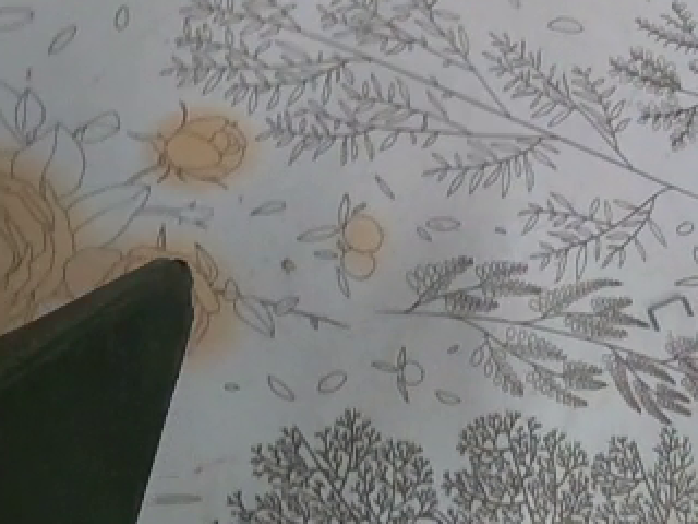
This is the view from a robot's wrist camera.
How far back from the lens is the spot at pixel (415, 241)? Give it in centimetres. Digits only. 22.1
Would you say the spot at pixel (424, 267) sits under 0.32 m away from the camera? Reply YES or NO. YES
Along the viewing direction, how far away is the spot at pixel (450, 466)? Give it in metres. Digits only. 0.210
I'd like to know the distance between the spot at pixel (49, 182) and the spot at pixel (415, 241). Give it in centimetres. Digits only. 8.9
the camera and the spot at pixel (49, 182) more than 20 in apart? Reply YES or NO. NO
